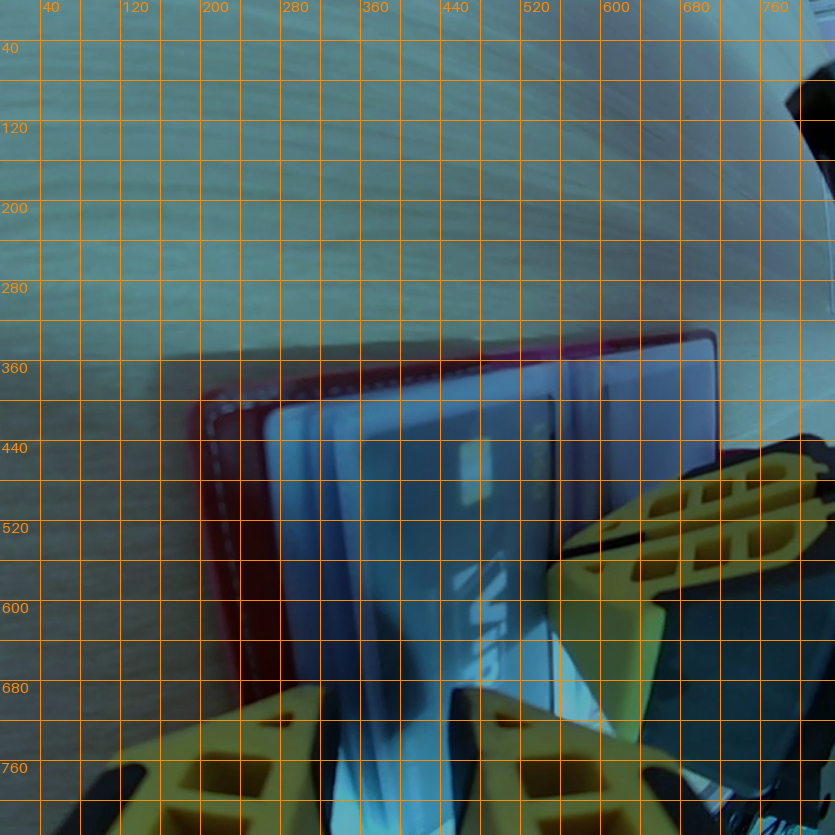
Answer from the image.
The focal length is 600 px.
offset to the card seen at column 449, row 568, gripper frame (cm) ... right: 0.9, up: 1.4 and forward: 2.1
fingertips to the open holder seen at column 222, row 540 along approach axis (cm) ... 0.9
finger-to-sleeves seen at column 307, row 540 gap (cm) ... 3.3
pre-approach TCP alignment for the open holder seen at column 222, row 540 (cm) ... left: 2.6 and up: 2.9
